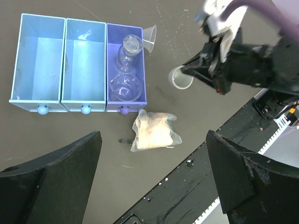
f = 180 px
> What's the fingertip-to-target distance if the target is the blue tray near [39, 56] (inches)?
14.1 in.
